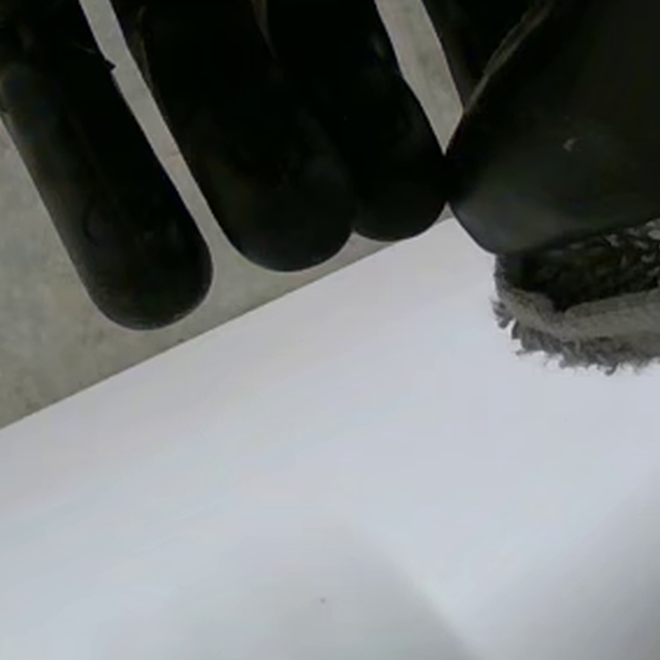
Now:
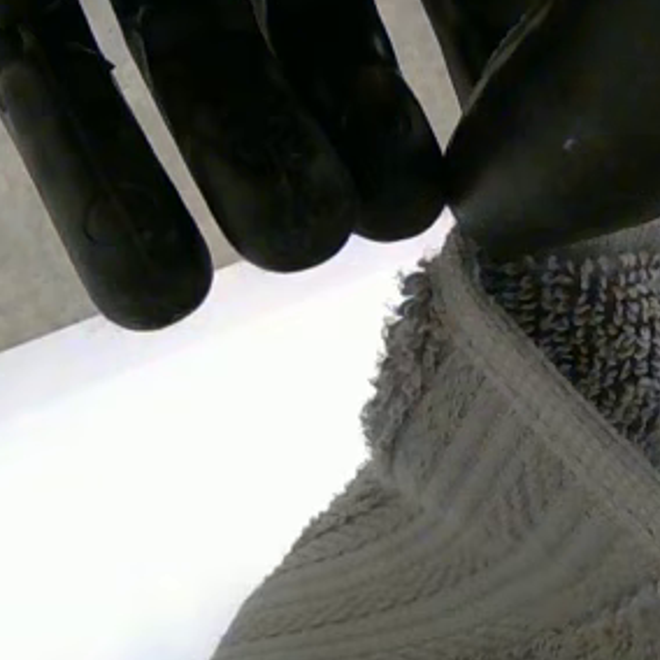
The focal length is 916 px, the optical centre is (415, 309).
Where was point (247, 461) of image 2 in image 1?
[410, 481]
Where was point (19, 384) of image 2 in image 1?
[137, 410]
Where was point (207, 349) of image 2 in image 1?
[331, 363]
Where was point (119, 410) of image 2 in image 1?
[253, 432]
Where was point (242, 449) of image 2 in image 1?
[401, 469]
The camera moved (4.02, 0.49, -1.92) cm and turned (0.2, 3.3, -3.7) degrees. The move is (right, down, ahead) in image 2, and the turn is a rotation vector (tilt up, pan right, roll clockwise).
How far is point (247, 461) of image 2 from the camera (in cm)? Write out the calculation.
In image 1: (410, 481)
Lens distortion: small
Without the rotation = (410, 481) rotated by (-0.2, -3.3, 3.7) degrees = (346, 482)
Parallax in x = 346 − 247 = 99 px
Pixels from centre = 346 − 415 = -69 px
Depth = (focal length × move right − pixels from centre × move ahead) / parallax = (916 × 4.02 − (-69) × (-1.92)) / 99 = (3682.32 − 132.48) / 99 = 3549.84 / 99 = 35.9 cm
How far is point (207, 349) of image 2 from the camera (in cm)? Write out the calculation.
In image 1: (331, 363)
Lens distortion: small
Without the rotation = (331, 363) rotated by (-0.2, -3.3, 3.7) degrees = (274, 359)
Parallax in x = 274 − 207 = 67 px
Pixels from centre = 274 − 415 = -141 px
Depth = (focal length × move right − pixels from centre × move ahead) / parallax = (916 × 4.02 − (-141) × (-1.92)) / 67 = (3682.32 − 270.72) / 67 = 3411.6 / 67 = 50.9 cm
